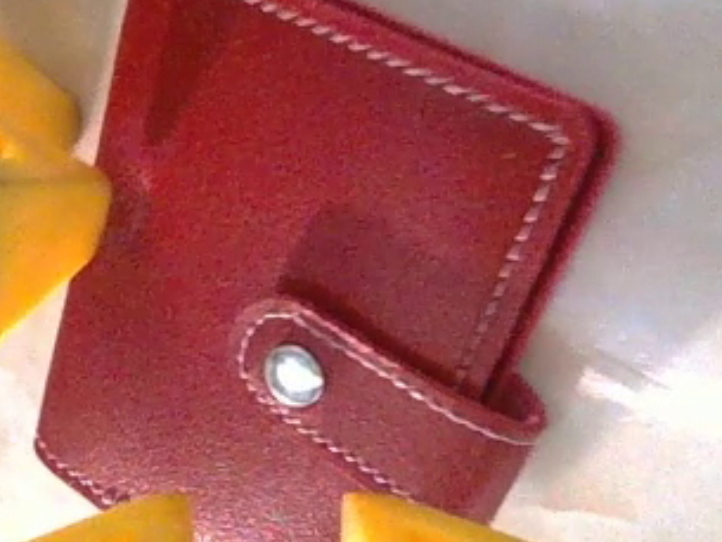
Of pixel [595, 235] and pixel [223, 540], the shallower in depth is pixel [595, 235].
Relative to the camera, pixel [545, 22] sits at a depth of 12.6 centimeters.
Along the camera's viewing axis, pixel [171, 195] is 14.7 centimeters out.
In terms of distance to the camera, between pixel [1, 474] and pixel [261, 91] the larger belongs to pixel [1, 474].
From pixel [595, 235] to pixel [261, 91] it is 5.1 centimeters.
